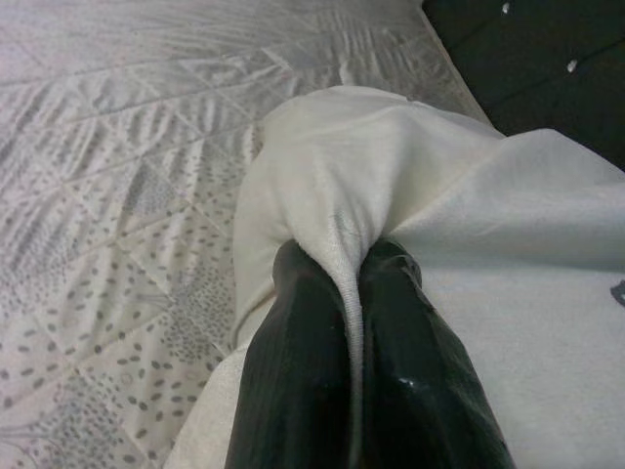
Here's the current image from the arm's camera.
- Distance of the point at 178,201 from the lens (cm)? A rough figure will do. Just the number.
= 49
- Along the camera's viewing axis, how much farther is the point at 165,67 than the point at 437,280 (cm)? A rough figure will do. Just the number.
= 56
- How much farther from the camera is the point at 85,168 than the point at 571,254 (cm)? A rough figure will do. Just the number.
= 36
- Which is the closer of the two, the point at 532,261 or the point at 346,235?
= point at 346,235
